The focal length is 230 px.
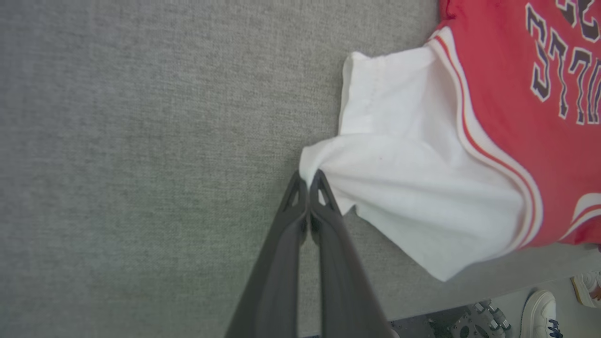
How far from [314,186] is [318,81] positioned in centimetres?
5.4

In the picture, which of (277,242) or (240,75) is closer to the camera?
(277,242)

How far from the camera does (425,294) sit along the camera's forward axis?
0.15 meters

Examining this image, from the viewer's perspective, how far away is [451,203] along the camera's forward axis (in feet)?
0.39

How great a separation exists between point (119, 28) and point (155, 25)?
1.3 cm

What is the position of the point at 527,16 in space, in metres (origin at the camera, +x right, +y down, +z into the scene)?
(0.154, -0.098, 0.146)

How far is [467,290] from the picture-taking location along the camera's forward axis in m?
0.17

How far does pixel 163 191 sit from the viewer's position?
9.7 cm

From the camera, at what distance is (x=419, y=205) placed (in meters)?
0.11

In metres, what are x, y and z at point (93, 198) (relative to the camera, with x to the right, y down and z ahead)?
(-0.084, 0.016, 0.090)

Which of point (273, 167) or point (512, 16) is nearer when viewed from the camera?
point (273, 167)

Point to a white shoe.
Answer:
(540, 310)

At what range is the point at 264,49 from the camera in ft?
0.34

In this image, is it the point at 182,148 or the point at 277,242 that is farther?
the point at 182,148

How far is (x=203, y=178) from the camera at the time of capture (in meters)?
0.10

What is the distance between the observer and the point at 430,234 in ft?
0.39

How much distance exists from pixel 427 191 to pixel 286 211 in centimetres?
7.8

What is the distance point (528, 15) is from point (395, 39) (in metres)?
0.11
